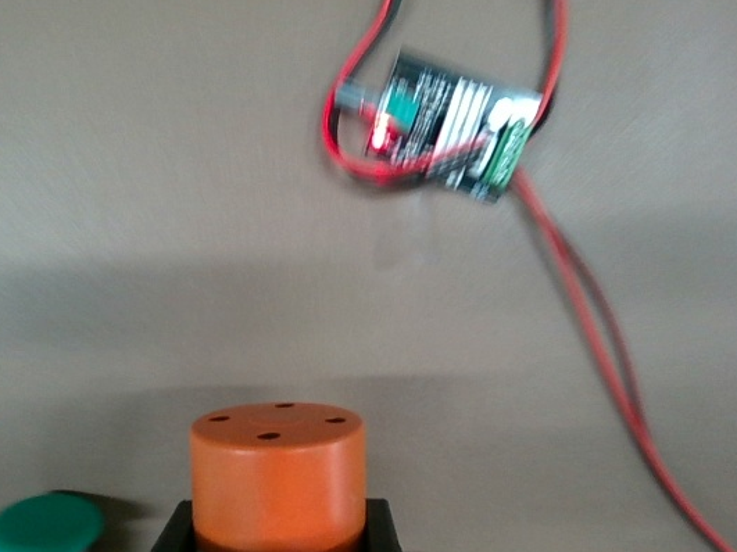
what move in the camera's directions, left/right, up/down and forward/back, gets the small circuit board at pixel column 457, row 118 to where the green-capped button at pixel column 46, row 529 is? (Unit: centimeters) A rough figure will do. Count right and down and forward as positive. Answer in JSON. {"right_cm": -14, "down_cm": 14, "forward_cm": 2}
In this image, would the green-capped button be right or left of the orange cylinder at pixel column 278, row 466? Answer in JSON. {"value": "left"}
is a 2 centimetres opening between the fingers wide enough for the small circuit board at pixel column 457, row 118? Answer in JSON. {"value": false}
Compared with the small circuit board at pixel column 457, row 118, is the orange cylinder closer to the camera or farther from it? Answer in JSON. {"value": "closer"}
